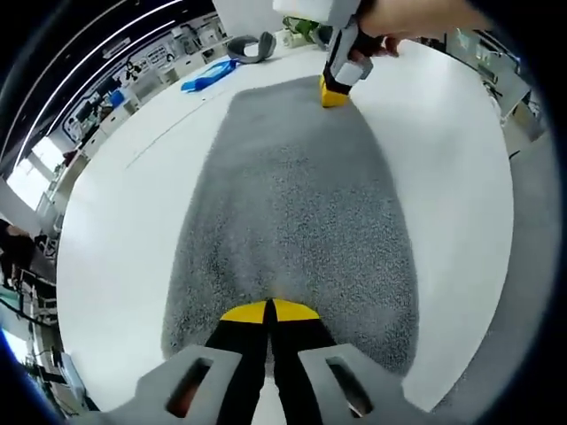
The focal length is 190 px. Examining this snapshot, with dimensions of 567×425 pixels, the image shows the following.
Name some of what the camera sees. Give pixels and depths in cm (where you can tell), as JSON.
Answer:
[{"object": "grey towel", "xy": [297, 221], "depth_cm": 13.4}, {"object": "blue packet", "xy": [208, 74], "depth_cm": 41.3}, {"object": "grey neck pillow", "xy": [248, 44]}, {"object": "white table", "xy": [115, 221], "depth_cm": 22.0}]

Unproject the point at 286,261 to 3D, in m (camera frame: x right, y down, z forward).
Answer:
(0.006, 0.030, 0.121)

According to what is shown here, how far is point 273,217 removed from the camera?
14.0cm

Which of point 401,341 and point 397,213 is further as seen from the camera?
point 397,213

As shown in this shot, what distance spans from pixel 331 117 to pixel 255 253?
169 millimetres

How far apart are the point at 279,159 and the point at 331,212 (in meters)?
0.074

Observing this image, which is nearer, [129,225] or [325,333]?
[325,333]

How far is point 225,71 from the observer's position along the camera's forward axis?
1.388ft

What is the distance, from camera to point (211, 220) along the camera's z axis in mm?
155

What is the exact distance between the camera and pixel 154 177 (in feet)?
0.784

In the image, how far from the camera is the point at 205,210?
16.3cm

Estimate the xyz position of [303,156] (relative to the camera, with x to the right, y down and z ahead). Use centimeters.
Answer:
(2.4, -5.4, 16.5)

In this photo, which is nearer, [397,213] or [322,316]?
[322,316]

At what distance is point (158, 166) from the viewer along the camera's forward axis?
0.827ft

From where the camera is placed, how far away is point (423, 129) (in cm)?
17.0

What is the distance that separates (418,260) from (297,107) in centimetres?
21.6

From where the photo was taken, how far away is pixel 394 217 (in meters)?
0.119
